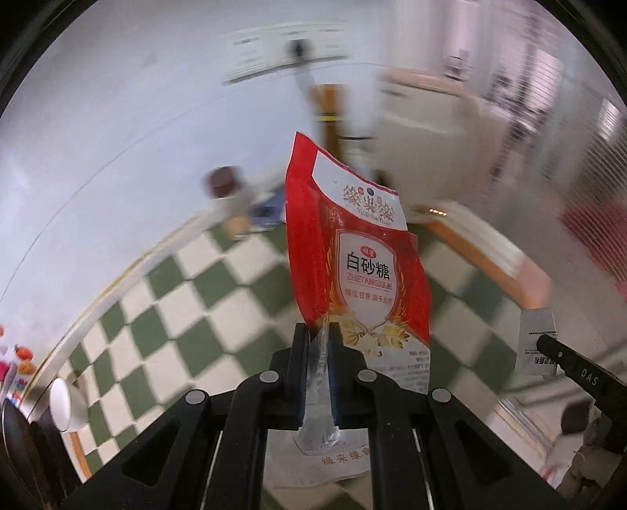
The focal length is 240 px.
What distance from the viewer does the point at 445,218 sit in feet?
1.180

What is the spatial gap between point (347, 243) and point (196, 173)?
0.353 m

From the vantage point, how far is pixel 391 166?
0.318m

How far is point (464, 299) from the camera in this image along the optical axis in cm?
28.1

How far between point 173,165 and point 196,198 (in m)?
0.081

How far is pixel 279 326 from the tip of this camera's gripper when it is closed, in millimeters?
187

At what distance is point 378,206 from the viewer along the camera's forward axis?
0.621ft

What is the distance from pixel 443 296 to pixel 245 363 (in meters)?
0.272

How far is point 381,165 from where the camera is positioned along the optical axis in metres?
0.330

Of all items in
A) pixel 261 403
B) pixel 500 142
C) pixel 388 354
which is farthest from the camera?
pixel 500 142

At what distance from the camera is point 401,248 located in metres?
0.180

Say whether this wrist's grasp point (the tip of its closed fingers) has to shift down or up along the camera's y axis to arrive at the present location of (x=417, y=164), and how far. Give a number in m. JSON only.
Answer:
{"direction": "up", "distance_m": 0.174}

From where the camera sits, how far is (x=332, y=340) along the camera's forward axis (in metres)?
0.103

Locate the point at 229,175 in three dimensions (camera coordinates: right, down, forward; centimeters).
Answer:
(-12.6, -13.1, 32.1)

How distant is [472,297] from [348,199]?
24.0cm

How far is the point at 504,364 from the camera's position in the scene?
22.1cm

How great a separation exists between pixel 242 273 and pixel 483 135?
41.2 centimetres

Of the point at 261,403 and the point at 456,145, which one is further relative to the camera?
the point at 456,145

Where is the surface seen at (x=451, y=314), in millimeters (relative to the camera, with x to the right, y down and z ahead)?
(177, 65, 271)

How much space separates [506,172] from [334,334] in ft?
1.786

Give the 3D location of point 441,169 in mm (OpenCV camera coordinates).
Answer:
(184, -138, 293)

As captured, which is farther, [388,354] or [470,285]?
[470,285]

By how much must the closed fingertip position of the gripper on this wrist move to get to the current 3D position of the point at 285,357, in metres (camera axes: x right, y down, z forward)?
(-0.012, 0.003, -0.039)

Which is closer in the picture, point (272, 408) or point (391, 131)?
point (272, 408)

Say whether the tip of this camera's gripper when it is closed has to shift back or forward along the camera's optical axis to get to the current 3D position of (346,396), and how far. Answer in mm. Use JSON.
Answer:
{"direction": "back", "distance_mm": 60}

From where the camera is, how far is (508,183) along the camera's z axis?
0.383m

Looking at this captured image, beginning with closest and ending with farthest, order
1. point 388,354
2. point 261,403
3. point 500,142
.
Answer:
point 261,403 < point 388,354 < point 500,142
